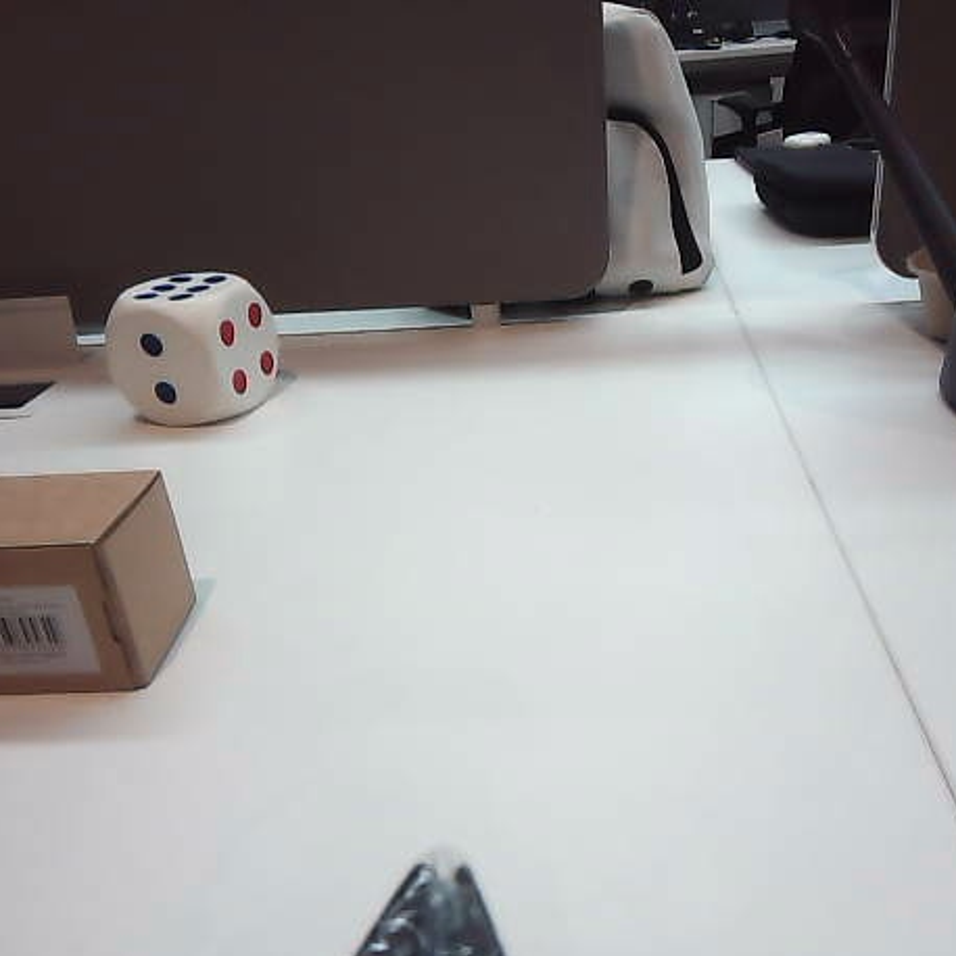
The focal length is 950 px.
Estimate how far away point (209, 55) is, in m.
0.674
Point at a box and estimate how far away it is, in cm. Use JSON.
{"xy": [1, 583], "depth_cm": 36.2}
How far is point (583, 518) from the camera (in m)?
0.482
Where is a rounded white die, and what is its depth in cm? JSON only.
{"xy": [190, 335], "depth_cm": 59.4}
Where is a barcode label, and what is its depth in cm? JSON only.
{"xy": [1, 631], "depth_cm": 37.1}
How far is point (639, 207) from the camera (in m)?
0.771
